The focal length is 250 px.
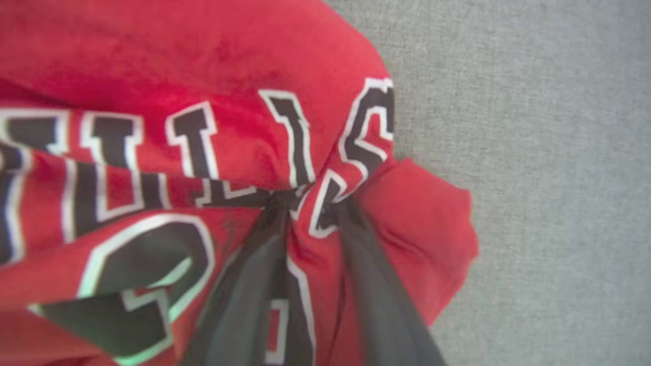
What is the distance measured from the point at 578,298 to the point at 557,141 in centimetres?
8.3

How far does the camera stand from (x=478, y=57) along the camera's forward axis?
0.098m

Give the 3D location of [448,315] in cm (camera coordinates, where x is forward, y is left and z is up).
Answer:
(11.4, -5.8, -6.6)

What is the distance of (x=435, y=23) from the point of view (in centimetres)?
9.6

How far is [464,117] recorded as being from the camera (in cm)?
10.1

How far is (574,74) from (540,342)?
13.2cm

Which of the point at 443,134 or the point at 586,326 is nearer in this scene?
the point at 443,134

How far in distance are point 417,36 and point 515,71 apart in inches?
1.75

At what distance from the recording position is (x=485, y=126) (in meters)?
0.102

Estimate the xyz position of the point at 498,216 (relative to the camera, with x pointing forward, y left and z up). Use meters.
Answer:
(0.108, -0.077, -0.018)

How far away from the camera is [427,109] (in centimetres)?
10.0

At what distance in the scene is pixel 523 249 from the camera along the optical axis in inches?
4.37

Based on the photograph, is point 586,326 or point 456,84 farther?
point 586,326

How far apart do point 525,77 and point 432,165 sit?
54 millimetres

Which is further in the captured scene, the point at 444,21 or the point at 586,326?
the point at 586,326

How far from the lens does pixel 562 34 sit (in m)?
0.100

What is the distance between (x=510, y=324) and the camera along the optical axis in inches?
4.62
